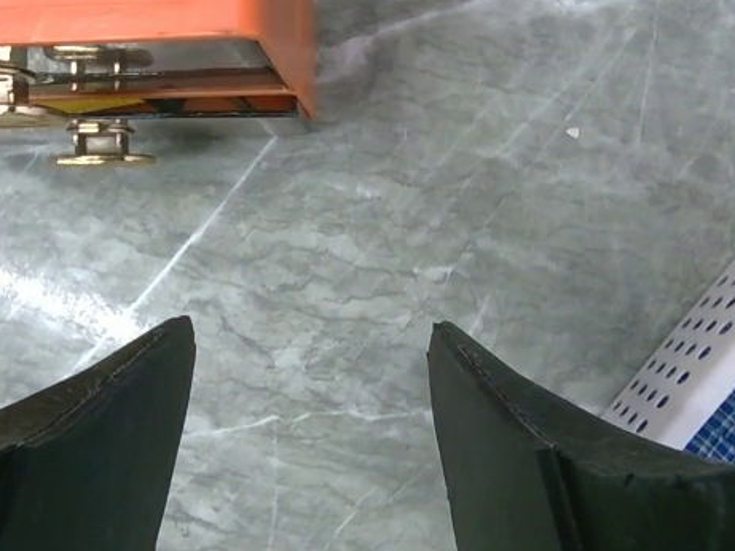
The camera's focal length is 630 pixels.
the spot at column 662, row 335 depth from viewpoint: 29 cm.
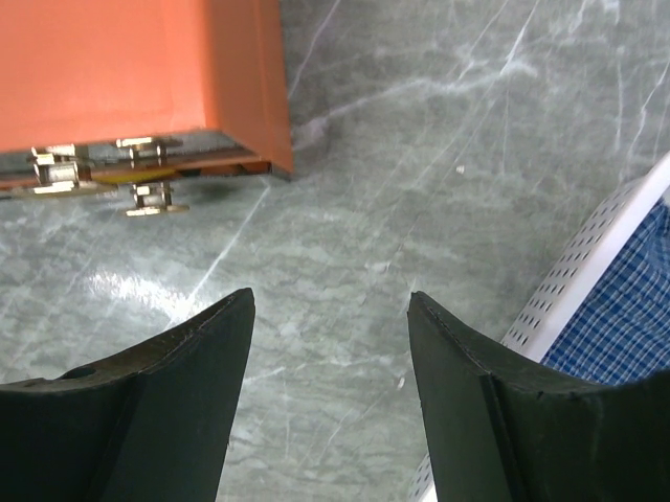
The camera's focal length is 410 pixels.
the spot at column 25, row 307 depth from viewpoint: 30 cm.
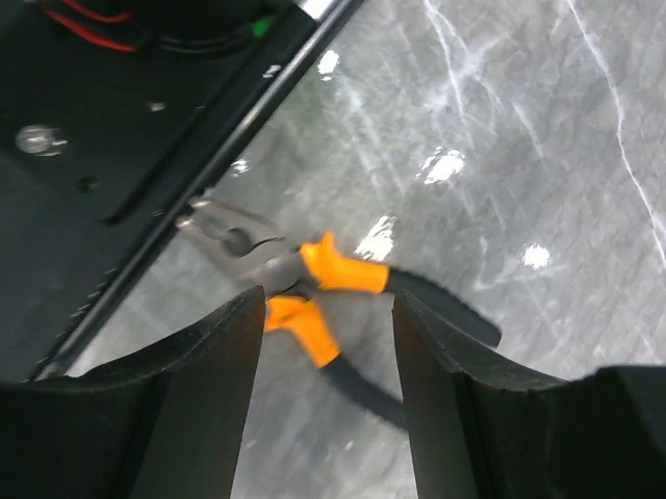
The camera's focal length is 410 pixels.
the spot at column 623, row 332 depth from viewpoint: 20 cm.
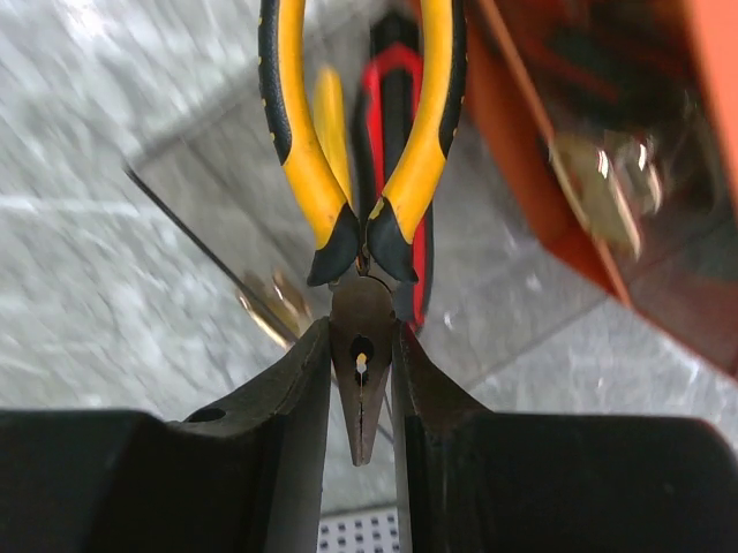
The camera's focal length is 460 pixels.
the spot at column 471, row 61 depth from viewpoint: 21 cm.
